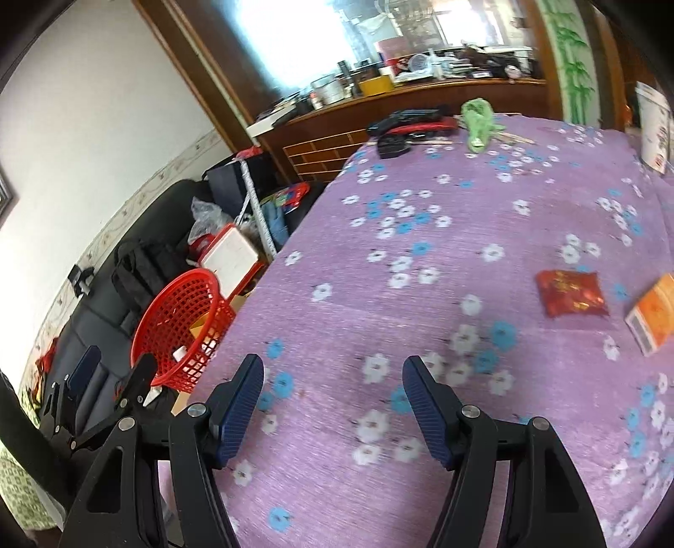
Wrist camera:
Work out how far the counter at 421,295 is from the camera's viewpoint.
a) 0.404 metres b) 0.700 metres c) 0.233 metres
c

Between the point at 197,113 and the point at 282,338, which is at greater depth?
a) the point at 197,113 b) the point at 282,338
a

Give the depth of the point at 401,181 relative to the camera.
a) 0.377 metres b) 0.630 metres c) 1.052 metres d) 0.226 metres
a

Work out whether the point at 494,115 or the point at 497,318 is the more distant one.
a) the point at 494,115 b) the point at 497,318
a

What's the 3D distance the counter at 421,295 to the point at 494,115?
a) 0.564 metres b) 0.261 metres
a

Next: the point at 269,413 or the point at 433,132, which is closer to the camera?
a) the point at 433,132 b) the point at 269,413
b

